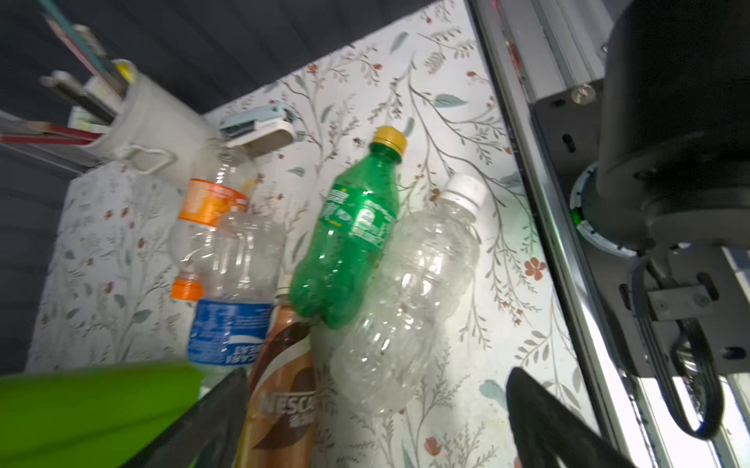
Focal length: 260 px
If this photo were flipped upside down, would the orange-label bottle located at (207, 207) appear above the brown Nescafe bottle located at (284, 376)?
no
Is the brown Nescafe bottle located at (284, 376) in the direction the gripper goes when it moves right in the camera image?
no
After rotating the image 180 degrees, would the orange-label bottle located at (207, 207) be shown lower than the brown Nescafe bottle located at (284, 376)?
yes
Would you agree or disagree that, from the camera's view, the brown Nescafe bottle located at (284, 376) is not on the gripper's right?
agree
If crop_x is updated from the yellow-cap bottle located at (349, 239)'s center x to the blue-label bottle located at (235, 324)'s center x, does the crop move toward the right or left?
left
